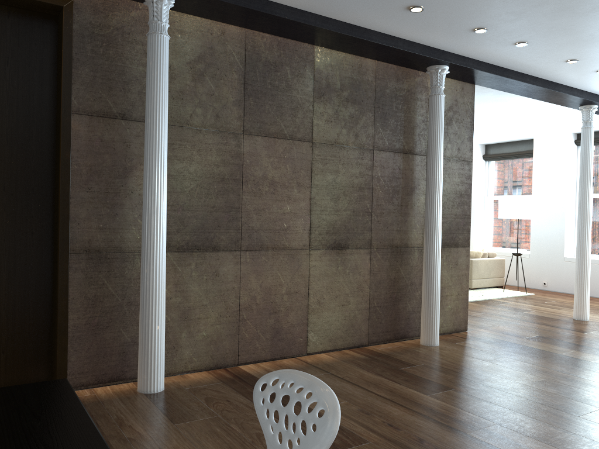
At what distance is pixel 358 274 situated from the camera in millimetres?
5196

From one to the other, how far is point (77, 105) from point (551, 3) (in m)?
3.64

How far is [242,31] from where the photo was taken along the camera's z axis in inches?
174

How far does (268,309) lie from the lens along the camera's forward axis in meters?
4.64

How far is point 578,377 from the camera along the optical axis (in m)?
4.41

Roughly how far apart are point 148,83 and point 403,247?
3105mm

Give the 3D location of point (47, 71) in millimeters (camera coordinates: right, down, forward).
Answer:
(-1860, -1131, 3822)

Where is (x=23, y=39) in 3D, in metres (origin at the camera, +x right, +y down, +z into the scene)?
(-1.99, -1.33, 3.73)

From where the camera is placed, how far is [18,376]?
12.4 ft

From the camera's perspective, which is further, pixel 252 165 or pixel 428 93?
pixel 428 93

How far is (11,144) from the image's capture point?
3.71 metres

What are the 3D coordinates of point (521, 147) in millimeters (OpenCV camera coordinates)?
(4598, -1605, 10745)

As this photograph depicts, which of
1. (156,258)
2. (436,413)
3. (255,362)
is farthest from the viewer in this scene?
(255,362)

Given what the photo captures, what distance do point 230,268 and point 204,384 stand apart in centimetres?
98

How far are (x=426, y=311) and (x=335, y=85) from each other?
248 cm

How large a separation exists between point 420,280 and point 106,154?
3493 mm

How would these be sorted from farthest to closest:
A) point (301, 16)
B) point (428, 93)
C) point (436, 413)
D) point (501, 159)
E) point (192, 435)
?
point (501, 159)
point (428, 93)
point (301, 16)
point (436, 413)
point (192, 435)

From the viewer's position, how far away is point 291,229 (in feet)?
15.6

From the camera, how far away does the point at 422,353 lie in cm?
507

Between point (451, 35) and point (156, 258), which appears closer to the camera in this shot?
point (156, 258)

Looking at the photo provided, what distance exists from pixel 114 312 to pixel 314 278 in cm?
184

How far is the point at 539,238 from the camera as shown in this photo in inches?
397

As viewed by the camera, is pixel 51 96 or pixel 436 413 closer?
pixel 436 413
